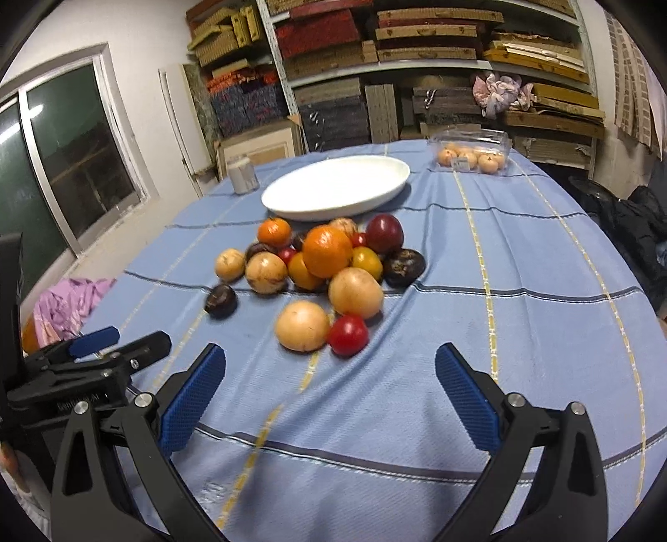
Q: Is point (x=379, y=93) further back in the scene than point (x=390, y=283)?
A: Yes
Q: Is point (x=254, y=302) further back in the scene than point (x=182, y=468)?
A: Yes
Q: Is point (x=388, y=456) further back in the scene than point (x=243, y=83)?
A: No
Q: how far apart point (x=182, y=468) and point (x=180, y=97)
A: About 1.867 meters
